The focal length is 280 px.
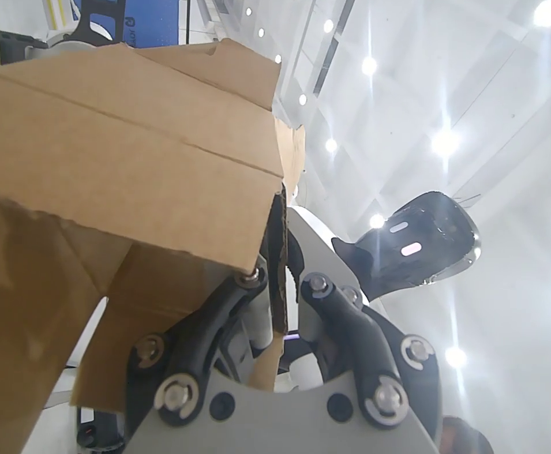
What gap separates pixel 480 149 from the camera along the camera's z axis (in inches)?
139.36

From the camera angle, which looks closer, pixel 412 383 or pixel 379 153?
pixel 412 383

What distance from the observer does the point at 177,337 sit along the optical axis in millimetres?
78

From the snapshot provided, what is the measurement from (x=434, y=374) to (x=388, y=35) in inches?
196.31

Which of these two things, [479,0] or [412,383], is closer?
[412,383]

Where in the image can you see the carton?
[104,145]

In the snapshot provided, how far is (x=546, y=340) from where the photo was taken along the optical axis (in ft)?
9.930

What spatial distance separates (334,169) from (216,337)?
17.462ft

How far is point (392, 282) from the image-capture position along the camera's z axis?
561 mm

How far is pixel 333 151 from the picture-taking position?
506.0 cm

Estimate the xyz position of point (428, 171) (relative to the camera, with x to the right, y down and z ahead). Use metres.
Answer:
(2.345, -0.846, 4.089)

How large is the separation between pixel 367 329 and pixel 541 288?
4438 mm

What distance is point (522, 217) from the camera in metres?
3.283

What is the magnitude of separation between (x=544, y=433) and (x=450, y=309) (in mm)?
1727

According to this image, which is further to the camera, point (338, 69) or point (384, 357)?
point (338, 69)

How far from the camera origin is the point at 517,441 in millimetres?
3191

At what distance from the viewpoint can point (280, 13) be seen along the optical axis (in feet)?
16.496

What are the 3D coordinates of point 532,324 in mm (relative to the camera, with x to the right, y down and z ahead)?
(3178, 1215, 3202)
